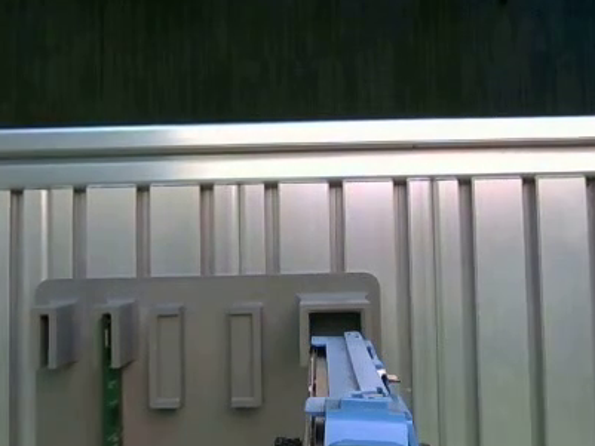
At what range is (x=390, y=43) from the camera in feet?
3.845

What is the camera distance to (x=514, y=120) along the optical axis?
0.356m

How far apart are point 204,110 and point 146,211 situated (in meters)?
0.849

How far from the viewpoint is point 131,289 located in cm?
35.3

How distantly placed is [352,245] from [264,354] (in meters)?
0.084

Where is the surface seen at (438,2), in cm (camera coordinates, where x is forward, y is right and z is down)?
(117.3, 28.7, -45.0)

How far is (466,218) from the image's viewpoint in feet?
1.176

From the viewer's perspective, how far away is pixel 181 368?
346 mm

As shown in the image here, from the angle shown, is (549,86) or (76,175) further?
(549,86)

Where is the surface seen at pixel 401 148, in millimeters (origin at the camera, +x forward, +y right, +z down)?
(360, 64, -46)

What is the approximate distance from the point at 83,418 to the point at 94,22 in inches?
40.72

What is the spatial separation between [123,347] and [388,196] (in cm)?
17.8

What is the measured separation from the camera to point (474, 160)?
0.358 meters

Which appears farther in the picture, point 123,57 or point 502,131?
point 123,57

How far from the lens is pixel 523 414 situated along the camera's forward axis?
35.1cm

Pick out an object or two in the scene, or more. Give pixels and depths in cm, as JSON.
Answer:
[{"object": "plate", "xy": [215, 443], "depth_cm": 34.6}, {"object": "disk", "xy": [355, 423], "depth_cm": 12.6}]

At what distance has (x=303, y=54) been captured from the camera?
3.863ft
